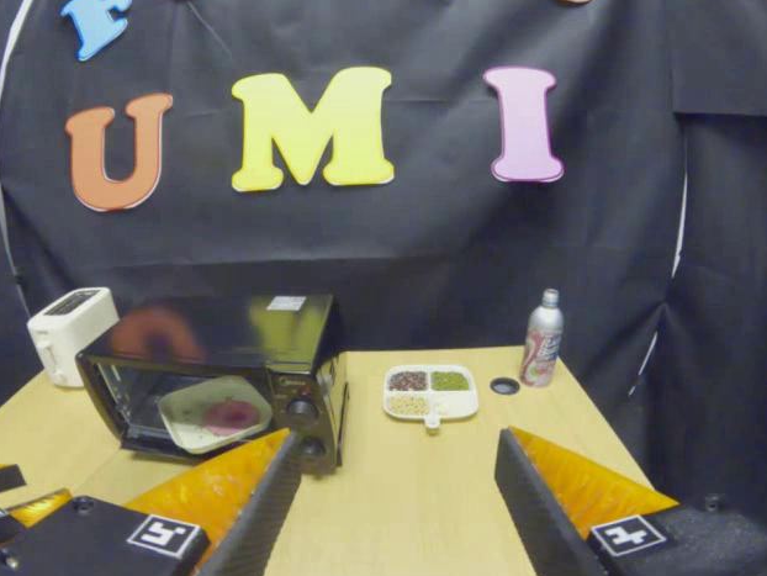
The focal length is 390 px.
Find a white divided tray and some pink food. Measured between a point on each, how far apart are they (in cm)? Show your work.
White divided tray: pixel (447, 403), depth ~ 61.8 cm
Pink food: pixel (227, 416), depth ~ 48.6 cm
Offset in the image plane ~ 31.9 cm
Depth offset = 61.8 - 48.6 = 13.2 cm
Distance = sqrt(offset in the image plane**2 + depth offset**2) = sqrt(31.9**2 + 13.2**2) = 34.5 cm
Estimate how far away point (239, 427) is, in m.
0.466
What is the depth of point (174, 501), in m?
0.082
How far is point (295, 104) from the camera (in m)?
0.704
